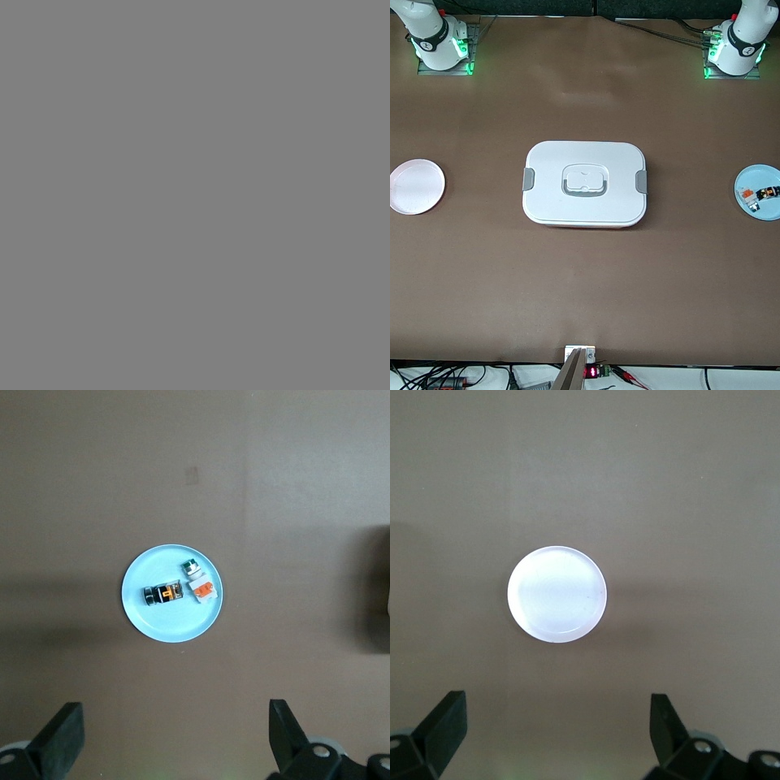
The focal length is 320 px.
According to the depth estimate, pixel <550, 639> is 23.9 inches from the camera.
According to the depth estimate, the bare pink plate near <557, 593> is 23.7 inches from the camera.
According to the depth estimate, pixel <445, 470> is 22.1 inches from the camera.
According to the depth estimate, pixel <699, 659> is 24.9 inches from the camera.
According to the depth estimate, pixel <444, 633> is 24.2 inches from the camera.
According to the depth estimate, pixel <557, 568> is 23.4 inches from the camera.
